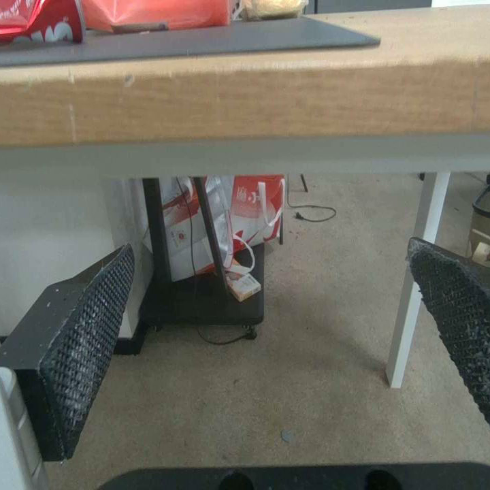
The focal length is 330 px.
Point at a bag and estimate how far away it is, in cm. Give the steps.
Position in the image: (258, 194)
Opposite edges: (231, 210), (282, 210)
Span in pixels = 282 − 231 = 51 px
Real span ≈ 20.3 cm
Depth = focal length × real span ÷ span in pixels = 330 × 20.3 ÷ 51 = 131.4 cm
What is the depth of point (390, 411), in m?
0.934
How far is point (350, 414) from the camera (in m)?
0.931
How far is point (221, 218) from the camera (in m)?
1.195
